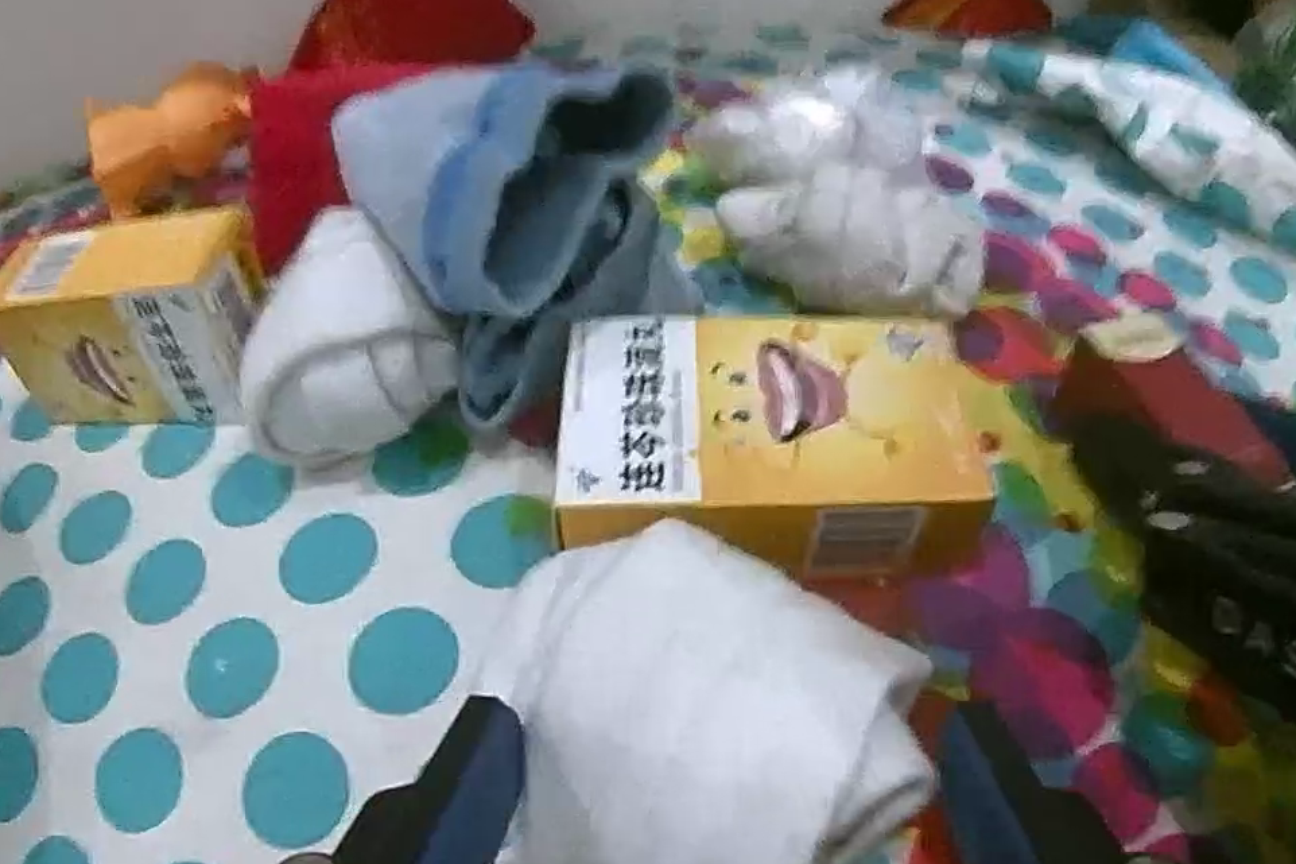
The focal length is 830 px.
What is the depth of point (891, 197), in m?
0.21
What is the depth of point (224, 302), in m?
0.17
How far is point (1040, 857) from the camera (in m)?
0.08
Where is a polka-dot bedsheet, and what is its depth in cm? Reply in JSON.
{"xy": [198, 650], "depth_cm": 15.9}
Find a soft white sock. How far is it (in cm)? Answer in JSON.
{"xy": [849, 236], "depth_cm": 19.9}
